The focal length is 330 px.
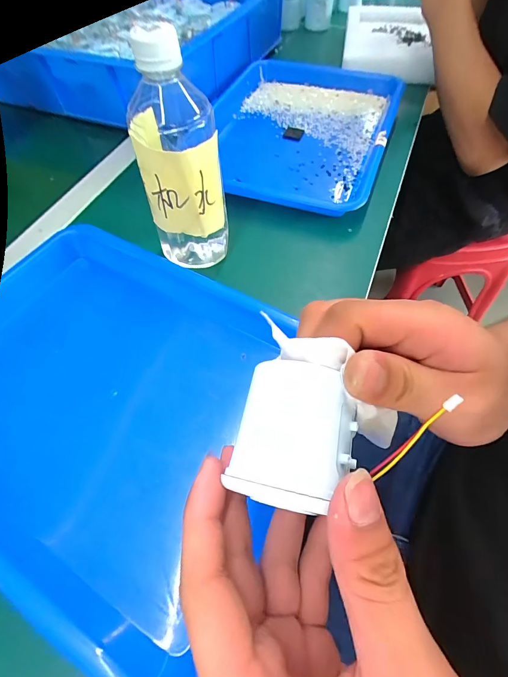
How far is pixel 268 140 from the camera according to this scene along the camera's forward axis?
18.01 inches

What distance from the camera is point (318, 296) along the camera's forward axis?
335mm

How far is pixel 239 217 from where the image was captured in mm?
380

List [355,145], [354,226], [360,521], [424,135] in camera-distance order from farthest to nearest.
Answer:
[424,135]
[355,145]
[354,226]
[360,521]

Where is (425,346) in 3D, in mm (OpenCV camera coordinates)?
(77, 3, 148)

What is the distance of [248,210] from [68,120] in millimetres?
363

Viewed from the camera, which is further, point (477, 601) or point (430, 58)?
point (430, 58)

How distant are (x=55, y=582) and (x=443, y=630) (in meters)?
0.238

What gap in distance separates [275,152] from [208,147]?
22.9 centimetres

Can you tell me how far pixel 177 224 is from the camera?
301 millimetres

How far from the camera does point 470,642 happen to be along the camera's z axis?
0.648 feet

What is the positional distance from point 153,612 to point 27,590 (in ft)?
0.242

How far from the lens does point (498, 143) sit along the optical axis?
1.429 feet

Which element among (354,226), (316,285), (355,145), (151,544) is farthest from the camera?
(355,145)

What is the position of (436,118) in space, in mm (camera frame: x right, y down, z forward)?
(416, -500, 758)

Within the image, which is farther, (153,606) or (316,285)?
(316,285)

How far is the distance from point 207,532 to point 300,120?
1.770 feet

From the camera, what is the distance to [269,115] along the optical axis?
0.495m

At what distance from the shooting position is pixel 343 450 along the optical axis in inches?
5.42

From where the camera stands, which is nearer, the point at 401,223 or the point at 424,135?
the point at 401,223

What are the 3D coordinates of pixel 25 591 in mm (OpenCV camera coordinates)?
(-133, 147, 193)

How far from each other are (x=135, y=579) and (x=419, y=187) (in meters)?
0.704

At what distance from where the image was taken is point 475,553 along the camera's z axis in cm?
22.2
